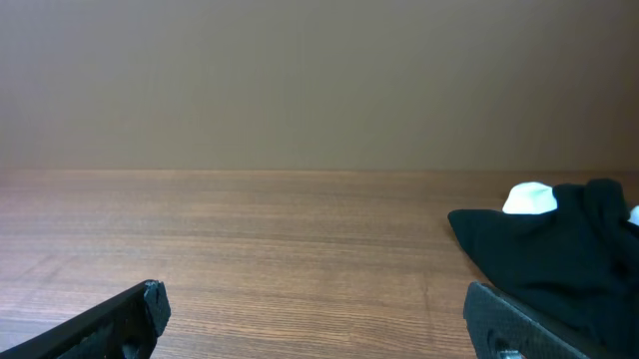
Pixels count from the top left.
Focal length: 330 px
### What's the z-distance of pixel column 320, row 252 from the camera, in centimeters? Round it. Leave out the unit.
41

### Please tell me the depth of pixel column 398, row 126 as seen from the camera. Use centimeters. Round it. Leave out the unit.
58

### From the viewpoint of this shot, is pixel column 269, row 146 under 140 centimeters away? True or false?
true

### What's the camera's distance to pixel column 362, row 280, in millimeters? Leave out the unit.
362

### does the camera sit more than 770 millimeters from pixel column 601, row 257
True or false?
false

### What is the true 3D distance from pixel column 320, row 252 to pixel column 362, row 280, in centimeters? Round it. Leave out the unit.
7

